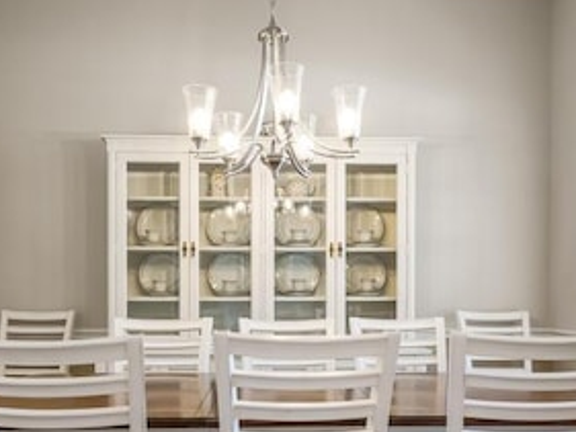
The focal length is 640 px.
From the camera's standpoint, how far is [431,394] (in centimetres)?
199

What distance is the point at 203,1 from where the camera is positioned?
13.7 feet

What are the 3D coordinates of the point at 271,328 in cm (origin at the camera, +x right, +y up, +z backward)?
(-7, -51, -278)

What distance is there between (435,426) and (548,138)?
3.05 meters

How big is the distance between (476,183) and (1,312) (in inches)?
122

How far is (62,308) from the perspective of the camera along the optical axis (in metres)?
3.94

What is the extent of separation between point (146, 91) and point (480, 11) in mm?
2177

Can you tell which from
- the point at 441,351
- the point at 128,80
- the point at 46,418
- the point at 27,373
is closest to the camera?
the point at 46,418

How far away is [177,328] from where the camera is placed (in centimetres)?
292

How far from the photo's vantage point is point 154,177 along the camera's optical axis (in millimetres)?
3798

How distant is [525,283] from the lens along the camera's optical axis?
4.11 meters

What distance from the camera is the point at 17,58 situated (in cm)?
411

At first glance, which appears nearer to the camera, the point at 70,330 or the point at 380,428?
the point at 380,428

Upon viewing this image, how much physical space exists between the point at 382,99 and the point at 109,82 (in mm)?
1712

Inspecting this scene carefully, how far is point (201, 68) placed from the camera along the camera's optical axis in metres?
4.14

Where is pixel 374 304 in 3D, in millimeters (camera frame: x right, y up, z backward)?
(514, -541, -3802)

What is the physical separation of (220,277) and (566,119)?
7.57 feet

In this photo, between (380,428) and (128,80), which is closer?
(380,428)

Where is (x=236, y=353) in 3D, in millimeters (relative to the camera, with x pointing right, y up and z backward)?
(-118, -318, -1432)

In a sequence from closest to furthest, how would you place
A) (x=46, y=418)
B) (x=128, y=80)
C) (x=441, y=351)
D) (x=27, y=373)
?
(x=46, y=418), (x=441, y=351), (x=27, y=373), (x=128, y=80)

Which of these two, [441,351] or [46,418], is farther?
[441,351]

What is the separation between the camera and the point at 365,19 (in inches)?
167

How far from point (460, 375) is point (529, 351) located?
170 mm
